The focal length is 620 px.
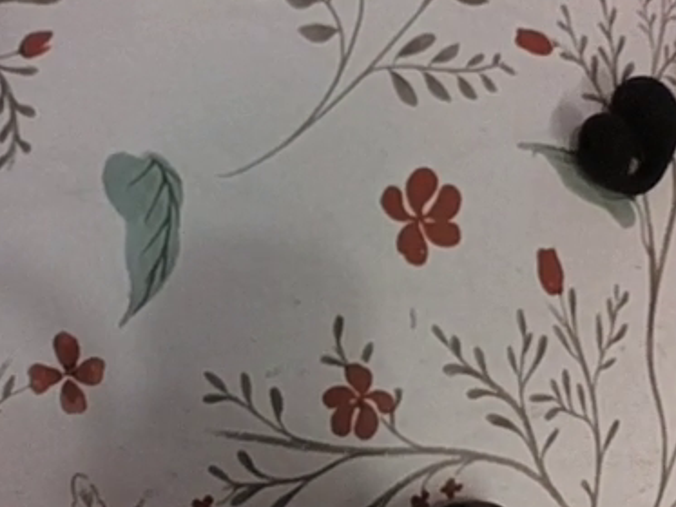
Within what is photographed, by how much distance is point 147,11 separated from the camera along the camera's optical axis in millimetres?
102

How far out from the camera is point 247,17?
107 mm

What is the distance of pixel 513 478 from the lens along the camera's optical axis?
11.2 centimetres

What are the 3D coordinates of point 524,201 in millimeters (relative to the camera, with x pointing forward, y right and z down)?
(118, 37, -10)

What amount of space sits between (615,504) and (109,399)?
0.105 metres

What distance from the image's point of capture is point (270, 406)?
101 millimetres

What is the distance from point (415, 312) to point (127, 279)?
5.0 cm

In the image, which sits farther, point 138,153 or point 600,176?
point 600,176

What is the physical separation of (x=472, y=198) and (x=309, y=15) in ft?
0.152

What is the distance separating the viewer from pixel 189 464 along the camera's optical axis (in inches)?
3.80

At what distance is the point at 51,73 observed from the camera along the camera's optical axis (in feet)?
0.317

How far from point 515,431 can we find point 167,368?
6.6 centimetres

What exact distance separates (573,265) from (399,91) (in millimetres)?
49

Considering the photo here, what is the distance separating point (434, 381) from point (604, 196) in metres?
0.055

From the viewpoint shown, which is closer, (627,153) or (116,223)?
(116,223)

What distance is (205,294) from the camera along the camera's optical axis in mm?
100

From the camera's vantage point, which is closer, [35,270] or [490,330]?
[35,270]

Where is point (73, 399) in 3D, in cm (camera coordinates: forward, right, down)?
(9.3, -4.3, 2.4)

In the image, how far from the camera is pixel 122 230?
9.8 cm

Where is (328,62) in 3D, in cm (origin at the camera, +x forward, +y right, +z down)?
(11.0, -0.2, -3.5)

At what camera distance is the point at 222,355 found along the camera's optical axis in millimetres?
100
